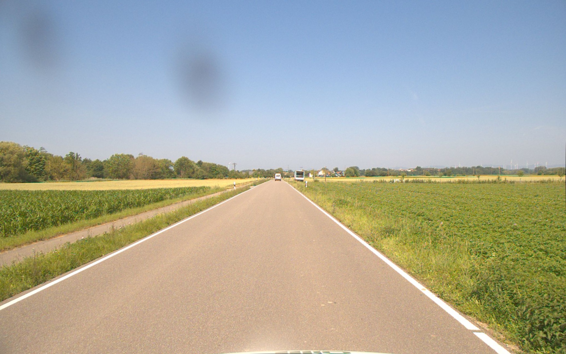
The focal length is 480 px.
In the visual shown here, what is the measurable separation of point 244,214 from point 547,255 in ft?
39.4

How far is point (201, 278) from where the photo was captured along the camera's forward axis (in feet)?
23.7

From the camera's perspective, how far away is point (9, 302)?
6314 mm

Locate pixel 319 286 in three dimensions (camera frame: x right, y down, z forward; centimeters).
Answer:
(46, 150, 667)

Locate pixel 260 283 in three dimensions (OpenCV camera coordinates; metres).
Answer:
(-0.39, 1.50, 6.83)

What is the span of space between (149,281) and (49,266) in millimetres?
2357

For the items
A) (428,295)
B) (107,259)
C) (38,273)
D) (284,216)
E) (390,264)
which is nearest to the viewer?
(428,295)

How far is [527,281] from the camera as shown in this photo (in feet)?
17.5

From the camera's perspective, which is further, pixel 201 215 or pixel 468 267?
pixel 201 215

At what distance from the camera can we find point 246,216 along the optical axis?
723 inches

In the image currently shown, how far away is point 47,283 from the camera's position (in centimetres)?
747

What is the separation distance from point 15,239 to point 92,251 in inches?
244

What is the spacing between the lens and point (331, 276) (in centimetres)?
728

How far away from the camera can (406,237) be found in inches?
407

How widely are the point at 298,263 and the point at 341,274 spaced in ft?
3.85

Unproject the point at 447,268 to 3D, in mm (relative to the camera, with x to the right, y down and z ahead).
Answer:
(2449, 1379, 7269)

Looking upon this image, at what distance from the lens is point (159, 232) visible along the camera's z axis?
1415 centimetres

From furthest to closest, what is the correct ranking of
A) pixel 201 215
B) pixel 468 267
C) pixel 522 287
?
pixel 201 215
pixel 468 267
pixel 522 287

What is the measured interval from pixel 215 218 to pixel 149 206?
12.8 metres

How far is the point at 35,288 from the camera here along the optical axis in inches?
279

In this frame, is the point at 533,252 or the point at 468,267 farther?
the point at 533,252

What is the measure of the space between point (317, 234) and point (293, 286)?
19.9 ft

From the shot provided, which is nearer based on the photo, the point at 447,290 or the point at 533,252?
the point at 447,290
